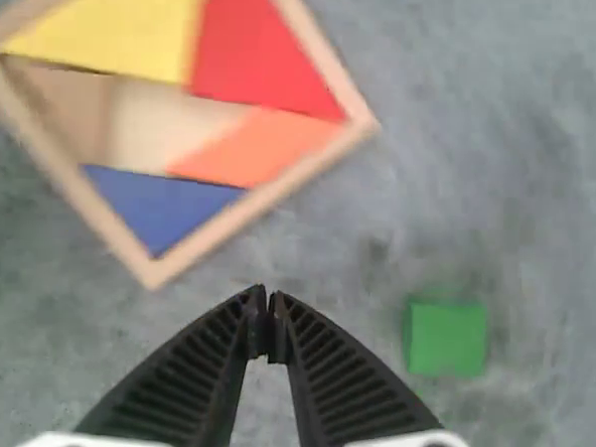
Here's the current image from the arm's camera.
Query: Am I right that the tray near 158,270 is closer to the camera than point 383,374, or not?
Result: nope
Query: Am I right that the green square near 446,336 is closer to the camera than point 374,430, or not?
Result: nope
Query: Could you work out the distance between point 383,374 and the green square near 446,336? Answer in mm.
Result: The green square near 446,336 lies at a distance from point 383,374 of about 132 millimetres.
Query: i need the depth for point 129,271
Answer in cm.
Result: The distance between the lens and point 129,271 is 19.9 centimetres.
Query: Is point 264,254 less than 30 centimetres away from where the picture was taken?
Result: yep
